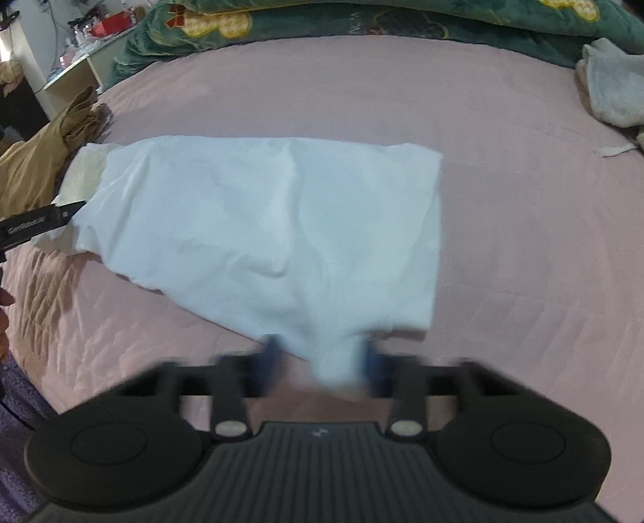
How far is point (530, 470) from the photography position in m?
0.04

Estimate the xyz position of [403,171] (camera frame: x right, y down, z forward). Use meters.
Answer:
(0.056, -0.066, 0.191)

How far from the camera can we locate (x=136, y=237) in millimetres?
196

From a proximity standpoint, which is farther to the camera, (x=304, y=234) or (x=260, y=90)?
(x=260, y=90)

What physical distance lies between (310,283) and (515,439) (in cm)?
11.7

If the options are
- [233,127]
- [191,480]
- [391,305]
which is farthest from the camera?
[233,127]

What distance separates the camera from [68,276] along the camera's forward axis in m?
0.21

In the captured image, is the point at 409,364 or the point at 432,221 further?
the point at 432,221

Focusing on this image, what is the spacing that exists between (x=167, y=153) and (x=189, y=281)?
0.14 meters

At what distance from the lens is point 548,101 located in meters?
0.29

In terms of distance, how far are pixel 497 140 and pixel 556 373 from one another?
21.8 cm

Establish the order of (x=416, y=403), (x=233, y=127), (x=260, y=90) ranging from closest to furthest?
1. (x=416, y=403)
2. (x=233, y=127)
3. (x=260, y=90)

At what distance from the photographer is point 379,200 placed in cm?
18.2

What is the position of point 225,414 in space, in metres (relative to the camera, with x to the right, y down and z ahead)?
(-0.022, 0.033, 0.060)

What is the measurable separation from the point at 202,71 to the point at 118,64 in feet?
1.61

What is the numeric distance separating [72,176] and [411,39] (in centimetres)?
61.8

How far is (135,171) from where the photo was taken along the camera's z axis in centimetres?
21.7

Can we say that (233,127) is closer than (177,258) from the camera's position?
No

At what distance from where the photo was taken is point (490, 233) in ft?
0.58

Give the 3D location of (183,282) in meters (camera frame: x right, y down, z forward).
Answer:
(-0.086, 0.008, 0.175)

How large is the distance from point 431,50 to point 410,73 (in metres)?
0.15

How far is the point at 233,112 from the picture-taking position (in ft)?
1.04

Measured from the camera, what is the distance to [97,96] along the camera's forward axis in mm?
336
